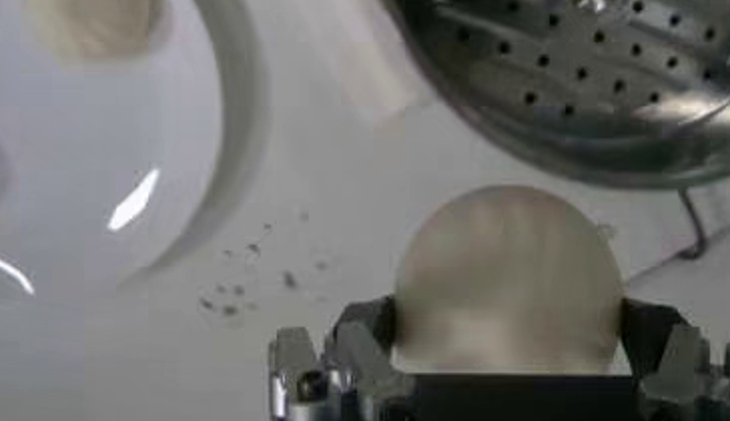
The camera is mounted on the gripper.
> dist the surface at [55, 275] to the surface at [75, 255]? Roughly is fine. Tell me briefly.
My estimate is 23 millimeters.
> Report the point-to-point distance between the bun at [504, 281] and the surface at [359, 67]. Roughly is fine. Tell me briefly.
Best guess: 145 millimeters.
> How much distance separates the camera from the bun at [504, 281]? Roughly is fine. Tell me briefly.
I'd estimate 215 millimeters.
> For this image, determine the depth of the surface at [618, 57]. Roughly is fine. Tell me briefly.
Around 358 millimeters.
